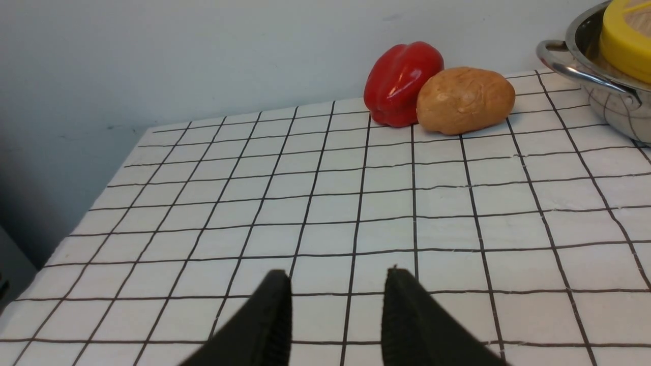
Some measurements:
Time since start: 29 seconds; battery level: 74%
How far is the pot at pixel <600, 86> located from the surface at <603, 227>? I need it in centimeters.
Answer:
11.8 cm.
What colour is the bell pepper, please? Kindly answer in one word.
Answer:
Red
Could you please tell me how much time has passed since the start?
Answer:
29 seconds
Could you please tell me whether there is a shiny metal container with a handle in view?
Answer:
Yes, part of a shiny metal container with a handle is in view.
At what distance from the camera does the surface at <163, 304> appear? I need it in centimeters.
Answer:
35.2 cm.
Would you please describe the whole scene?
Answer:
A white surface with a grid of dark lines stretches in front of a plain, pale wall. Near the back are a red bell pepper and a brown, rounded item that looks like a potato or bread roll, and at the right edge is a metal container with something yellow in it. Two dark gripper fingers show at the bottom.
